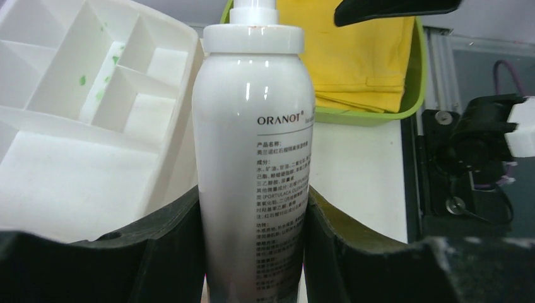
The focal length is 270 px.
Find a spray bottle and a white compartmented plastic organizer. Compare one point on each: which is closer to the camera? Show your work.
Spray bottle: pixel (253, 89), depth ≈ 8.2 cm
White compartmented plastic organizer: pixel (101, 58), depth ≈ 28.7 cm
Depths: 8.2 < 28.7
Answer: spray bottle
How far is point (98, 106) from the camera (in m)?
0.233
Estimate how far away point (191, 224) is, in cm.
10.0
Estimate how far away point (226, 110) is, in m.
0.084
